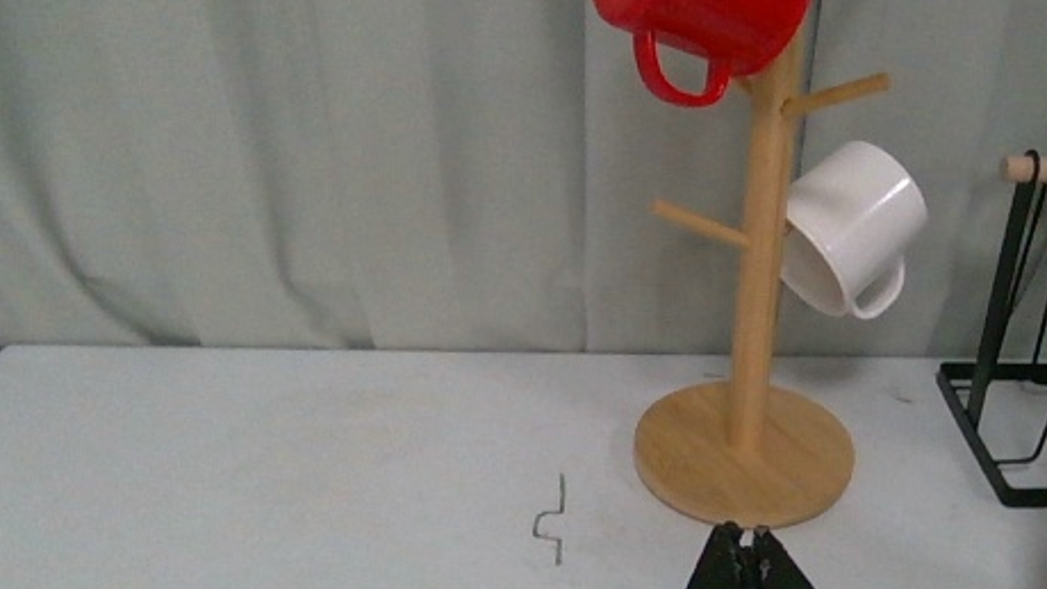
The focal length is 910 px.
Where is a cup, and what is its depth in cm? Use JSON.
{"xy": [856, 208], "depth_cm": 45.2}
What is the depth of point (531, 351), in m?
0.61
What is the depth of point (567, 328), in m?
0.60
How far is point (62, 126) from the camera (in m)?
0.51
